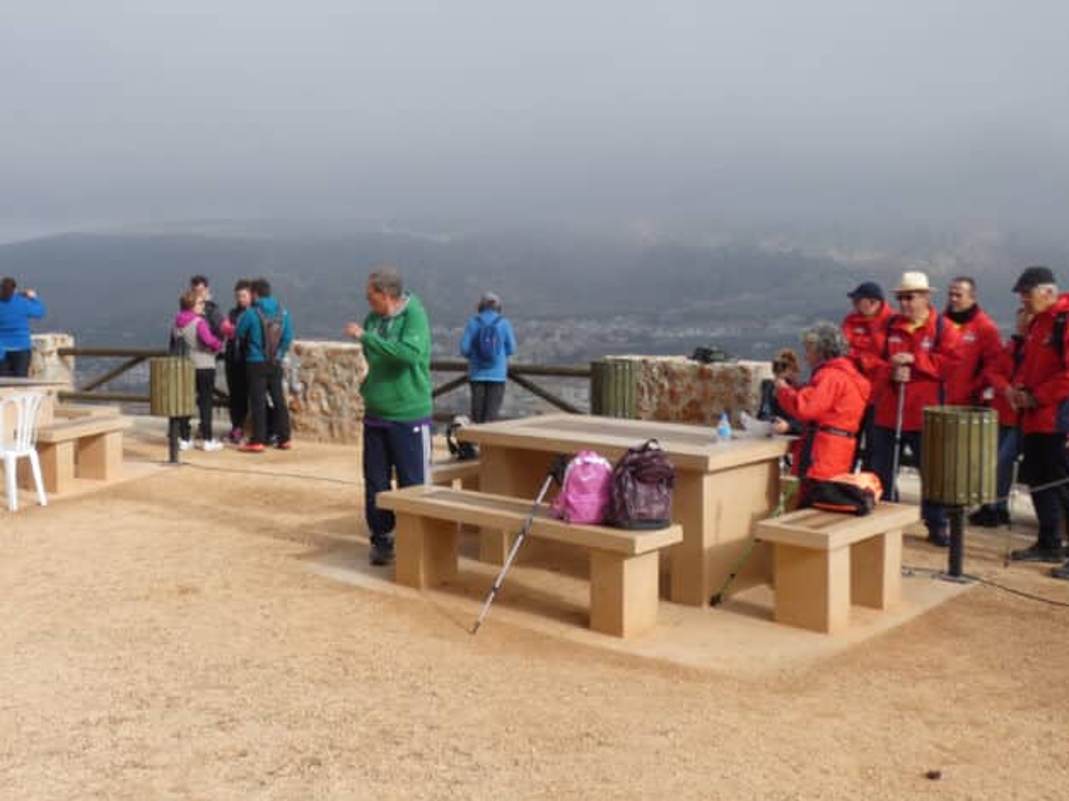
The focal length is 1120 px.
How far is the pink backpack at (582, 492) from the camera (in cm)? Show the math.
Edges: (593, 451), (577, 525)
Actual span ≈ 37.0 cm
Span in the image = √((593 − 577)² + (525 − 451)²) = 76 px
Depth = focal length × actual span ÷ span in the image = 1120 × 37.0 ÷ 76 = 545.3 cm
